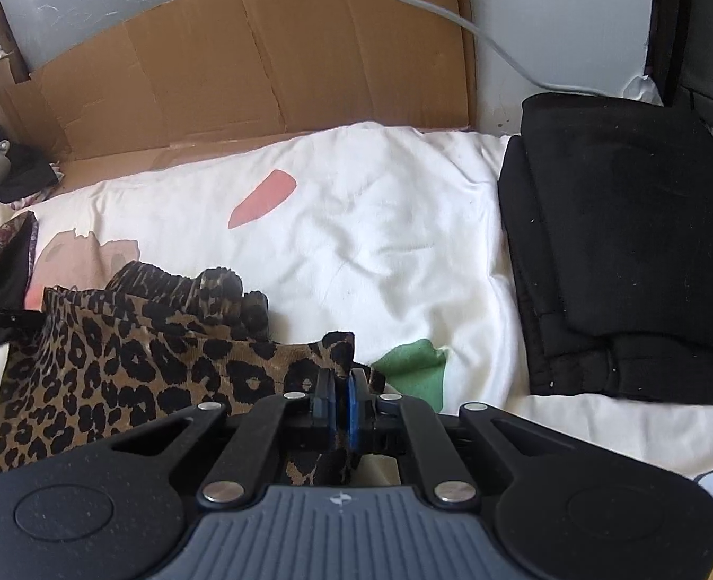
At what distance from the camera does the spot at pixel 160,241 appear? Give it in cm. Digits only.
36.6
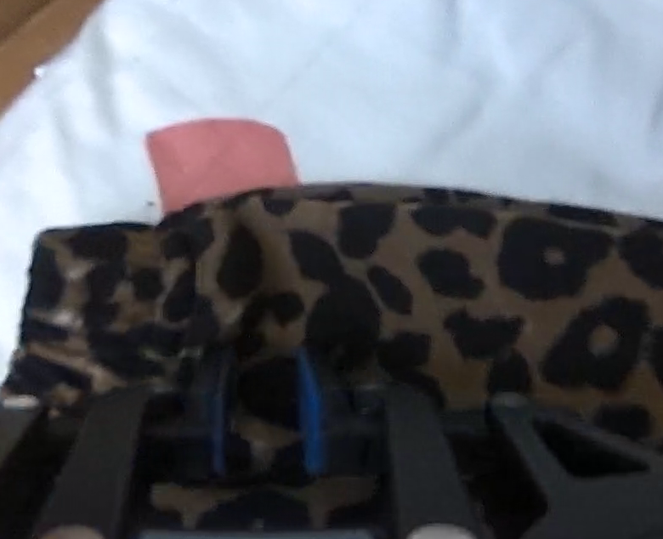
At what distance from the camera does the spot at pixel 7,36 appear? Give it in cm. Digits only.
24.9
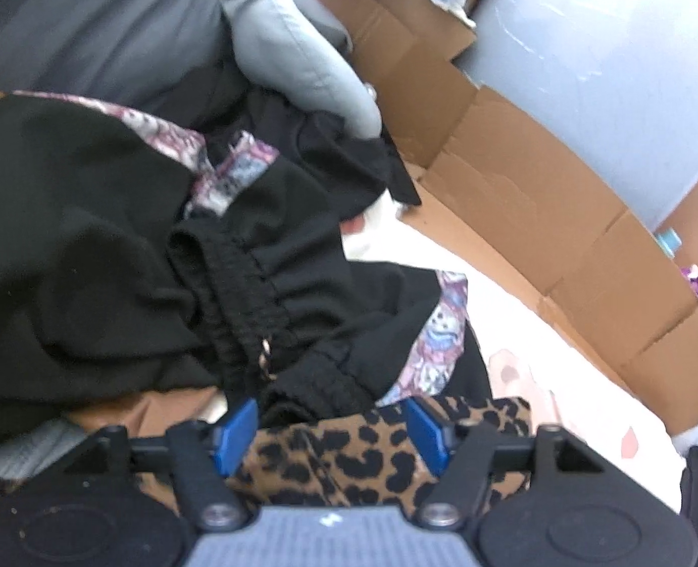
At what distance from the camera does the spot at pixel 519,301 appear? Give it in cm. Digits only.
53.4
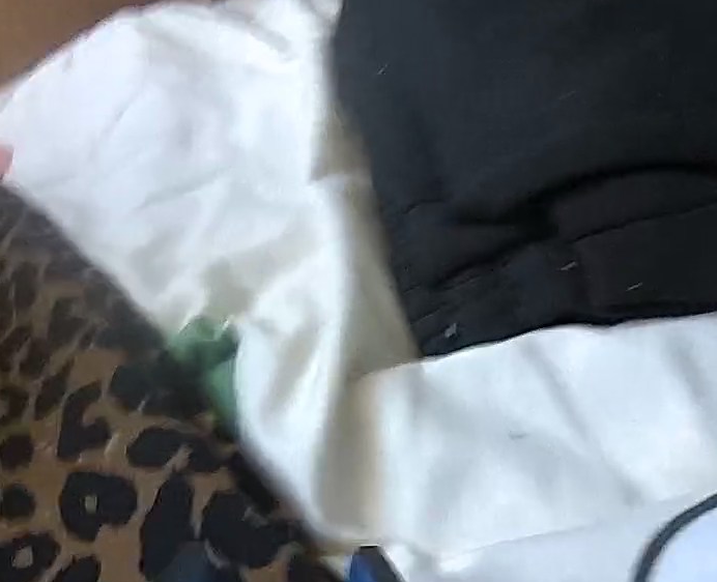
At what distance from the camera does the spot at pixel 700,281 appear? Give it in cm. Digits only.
20.8
